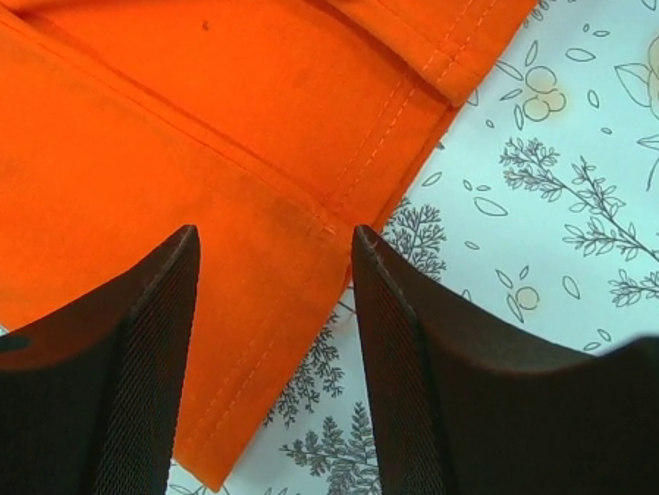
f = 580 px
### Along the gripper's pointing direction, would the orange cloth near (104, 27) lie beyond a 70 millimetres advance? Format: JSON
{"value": true}

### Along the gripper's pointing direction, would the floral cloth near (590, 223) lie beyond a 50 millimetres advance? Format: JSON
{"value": false}

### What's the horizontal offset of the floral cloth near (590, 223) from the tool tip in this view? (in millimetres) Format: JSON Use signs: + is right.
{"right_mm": 102}

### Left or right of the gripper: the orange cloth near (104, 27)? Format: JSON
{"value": "left"}

